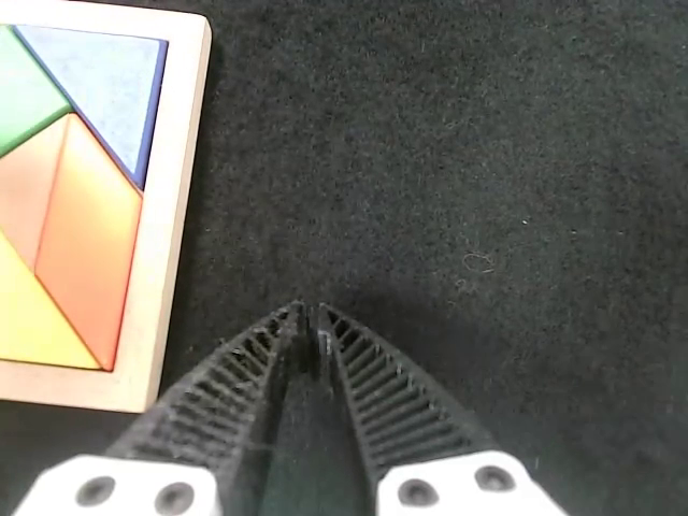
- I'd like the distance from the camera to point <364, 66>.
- approx. 16.5 cm
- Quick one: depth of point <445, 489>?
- approx. 7.4 cm
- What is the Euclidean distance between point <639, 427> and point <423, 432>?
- approx. 10.4 cm
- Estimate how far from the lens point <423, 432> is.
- approx. 8.8 cm
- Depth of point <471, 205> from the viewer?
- approx. 16.1 cm
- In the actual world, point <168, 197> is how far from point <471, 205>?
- approx. 9.7 cm
